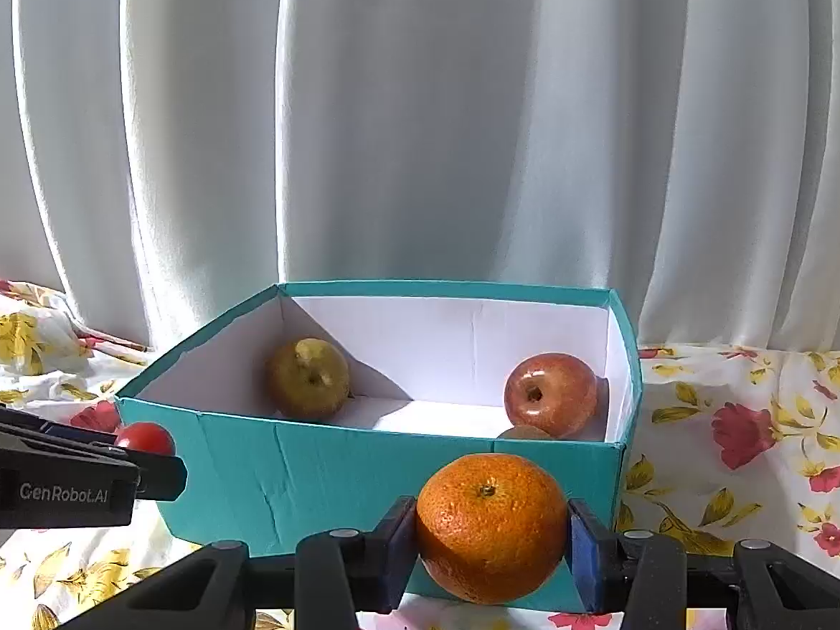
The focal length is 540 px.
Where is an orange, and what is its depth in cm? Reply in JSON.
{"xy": [491, 514], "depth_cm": 11.8}
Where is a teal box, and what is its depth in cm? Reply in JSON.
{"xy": [431, 349], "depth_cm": 43.0}
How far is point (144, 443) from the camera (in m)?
0.179
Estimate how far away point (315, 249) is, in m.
0.443
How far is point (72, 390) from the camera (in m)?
0.418
